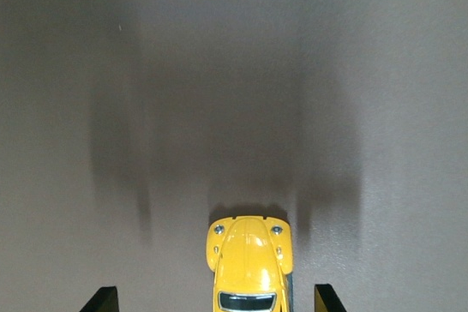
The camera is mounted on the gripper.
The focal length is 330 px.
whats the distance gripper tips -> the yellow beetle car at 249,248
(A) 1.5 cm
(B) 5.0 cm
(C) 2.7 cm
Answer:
(C) 2.7 cm
